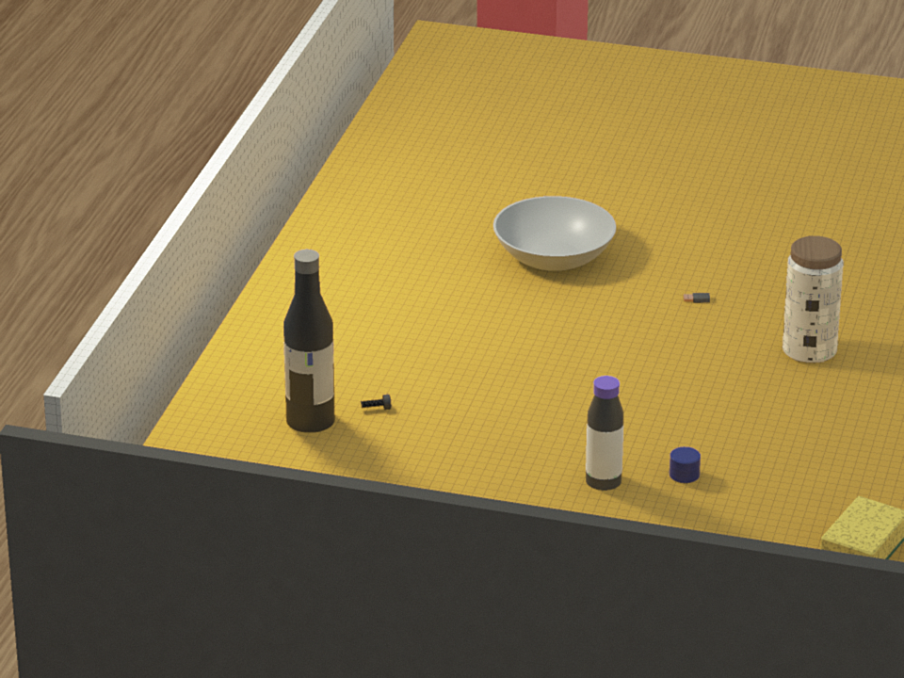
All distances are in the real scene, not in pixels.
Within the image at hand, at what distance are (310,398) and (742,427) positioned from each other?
1.731ft

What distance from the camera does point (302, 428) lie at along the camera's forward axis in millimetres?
4032

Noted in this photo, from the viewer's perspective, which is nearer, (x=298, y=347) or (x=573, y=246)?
(x=298, y=347)

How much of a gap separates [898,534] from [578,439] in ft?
1.406

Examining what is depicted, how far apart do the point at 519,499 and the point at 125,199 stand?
254.7 cm

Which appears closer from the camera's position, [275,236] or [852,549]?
[852,549]

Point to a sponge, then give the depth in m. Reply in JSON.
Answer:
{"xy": [866, 530], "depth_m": 3.791}

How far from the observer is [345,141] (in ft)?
15.355

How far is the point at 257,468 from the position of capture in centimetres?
350.2

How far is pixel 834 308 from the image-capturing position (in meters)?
4.135

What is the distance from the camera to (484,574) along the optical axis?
3.481 m

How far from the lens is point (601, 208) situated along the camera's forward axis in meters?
4.418

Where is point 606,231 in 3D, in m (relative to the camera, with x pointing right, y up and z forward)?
(0.205, 0.143, 4.396)

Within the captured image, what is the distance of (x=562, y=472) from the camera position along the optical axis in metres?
3.960

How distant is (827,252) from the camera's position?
4106 mm

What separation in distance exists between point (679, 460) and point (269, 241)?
0.865 meters

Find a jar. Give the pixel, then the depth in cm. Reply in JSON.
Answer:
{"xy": [813, 299], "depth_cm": 411.7}

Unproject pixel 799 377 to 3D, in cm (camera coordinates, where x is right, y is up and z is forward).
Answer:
(43.3, -4.8, 414.5)

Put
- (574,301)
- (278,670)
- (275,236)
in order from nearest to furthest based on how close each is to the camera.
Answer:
(278,670) < (574,301) < (275,236)
